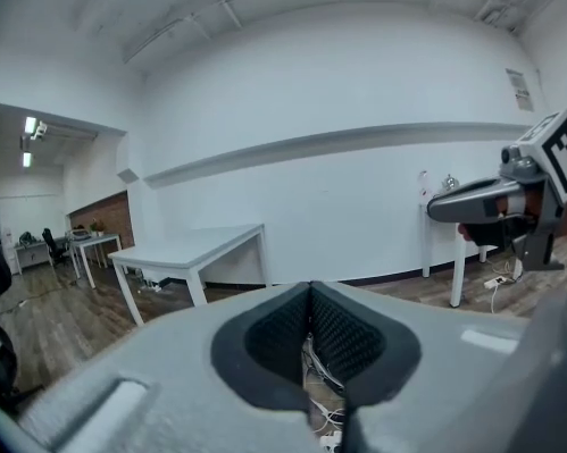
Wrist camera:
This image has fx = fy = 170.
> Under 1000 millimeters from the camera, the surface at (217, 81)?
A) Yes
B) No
B
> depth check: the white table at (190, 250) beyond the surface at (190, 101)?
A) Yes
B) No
B
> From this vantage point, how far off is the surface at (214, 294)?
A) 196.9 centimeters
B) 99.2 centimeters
A
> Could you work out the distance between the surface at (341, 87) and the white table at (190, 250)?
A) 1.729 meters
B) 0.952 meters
A
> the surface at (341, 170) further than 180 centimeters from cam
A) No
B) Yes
A
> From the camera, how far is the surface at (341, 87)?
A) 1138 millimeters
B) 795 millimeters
A
